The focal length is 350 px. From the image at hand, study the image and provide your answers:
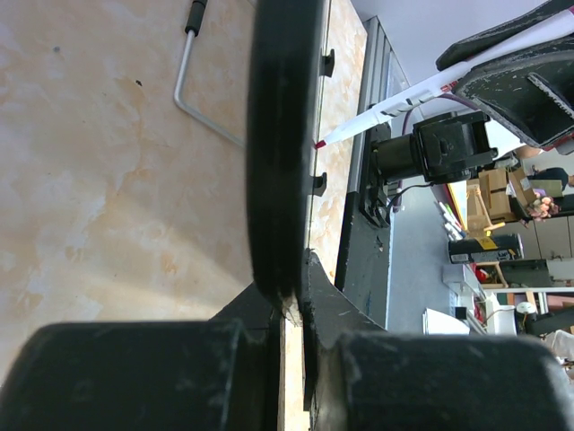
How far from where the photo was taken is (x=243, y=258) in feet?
0.933

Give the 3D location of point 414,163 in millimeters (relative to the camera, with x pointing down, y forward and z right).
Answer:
(-71, 474, 167)

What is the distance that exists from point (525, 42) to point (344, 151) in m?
0.312

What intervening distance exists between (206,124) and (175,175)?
2.16 inches

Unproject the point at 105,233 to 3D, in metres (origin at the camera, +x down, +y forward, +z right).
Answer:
(0.010, 0.197, -0.105)

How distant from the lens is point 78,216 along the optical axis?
187 millimetres

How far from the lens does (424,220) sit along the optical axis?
0.709 meters

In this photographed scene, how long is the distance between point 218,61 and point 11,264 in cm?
21.3

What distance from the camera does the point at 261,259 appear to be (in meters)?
0.058

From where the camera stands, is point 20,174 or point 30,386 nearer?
point 30,386

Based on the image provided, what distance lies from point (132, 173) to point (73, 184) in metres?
0.036

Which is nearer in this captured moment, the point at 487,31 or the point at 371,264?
the point at 487,31

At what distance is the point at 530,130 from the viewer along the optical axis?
7.75 inches

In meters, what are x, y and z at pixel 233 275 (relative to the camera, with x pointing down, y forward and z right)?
(0.046, 0.272, -0.045)

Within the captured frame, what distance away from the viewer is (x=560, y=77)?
168 mm

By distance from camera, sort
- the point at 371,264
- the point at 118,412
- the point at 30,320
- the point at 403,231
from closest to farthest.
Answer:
the point at 118,412 → the point at 30,320 → the point at 371,264 → the point at 403,231

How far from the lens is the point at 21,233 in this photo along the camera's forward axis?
16.5 centimetres

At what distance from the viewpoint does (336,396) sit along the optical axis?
38 millimetres

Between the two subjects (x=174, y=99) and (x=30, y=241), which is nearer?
(x=30, y=241)

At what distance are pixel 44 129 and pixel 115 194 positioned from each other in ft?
0.156

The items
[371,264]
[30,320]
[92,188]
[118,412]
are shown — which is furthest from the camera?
[371,264]

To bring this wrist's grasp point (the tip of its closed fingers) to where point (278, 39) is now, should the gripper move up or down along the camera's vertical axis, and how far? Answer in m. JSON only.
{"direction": "up", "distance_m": 0.043}

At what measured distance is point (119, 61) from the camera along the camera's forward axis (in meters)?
0.219

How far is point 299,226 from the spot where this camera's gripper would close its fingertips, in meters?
0.096

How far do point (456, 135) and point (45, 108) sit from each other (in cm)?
41.3

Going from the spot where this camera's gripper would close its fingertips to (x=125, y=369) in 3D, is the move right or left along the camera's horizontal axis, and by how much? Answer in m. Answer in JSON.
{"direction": "left", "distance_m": 0.016}

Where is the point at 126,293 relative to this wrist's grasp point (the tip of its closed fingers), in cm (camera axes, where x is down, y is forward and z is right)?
(2.6, 5.3, -9.7)
